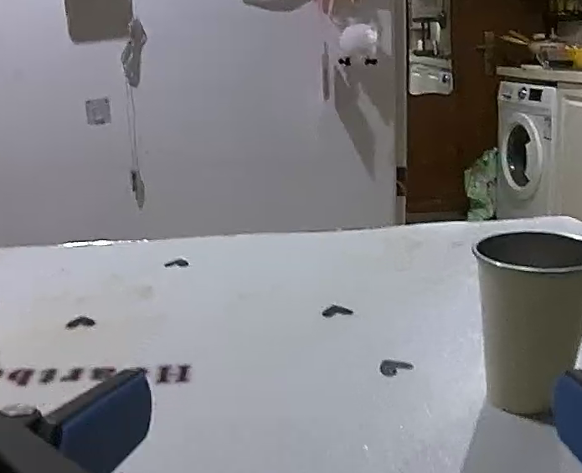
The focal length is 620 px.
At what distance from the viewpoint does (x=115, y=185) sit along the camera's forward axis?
4.454ft

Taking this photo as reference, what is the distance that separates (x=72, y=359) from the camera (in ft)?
1.553

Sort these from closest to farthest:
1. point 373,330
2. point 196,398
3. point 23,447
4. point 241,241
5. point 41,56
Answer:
point 23,447 → point 196,398 → point 373,330 → point 241,241 → point 41,56

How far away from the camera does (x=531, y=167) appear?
9.493 ft

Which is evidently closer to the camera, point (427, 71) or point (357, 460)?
point (357, 460)

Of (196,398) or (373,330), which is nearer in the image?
(196,398)

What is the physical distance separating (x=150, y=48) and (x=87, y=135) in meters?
0.235

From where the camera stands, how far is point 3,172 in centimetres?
132.7

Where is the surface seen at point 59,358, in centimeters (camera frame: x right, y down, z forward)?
(-18.9, 9.9, 47.5)

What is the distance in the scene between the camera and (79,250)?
75.9 centimetres

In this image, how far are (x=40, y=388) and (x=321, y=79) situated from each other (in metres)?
1.033

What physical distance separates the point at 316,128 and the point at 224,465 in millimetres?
1081

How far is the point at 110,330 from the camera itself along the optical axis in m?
0.530

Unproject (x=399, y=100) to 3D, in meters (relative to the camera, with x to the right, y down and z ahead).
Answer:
(0.242, -0.305, 1.360)

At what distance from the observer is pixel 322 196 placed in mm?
1391

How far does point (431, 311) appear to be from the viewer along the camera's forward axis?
53.5 cm

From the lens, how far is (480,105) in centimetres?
341.3

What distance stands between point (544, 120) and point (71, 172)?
87.49 inches

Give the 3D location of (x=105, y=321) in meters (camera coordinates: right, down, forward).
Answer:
(-0.170, 0.077, 0.546)

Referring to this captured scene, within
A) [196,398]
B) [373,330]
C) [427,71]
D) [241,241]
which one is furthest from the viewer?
[427,71]

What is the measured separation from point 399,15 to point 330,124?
0.293 m

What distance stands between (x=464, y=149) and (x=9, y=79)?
8.998ft
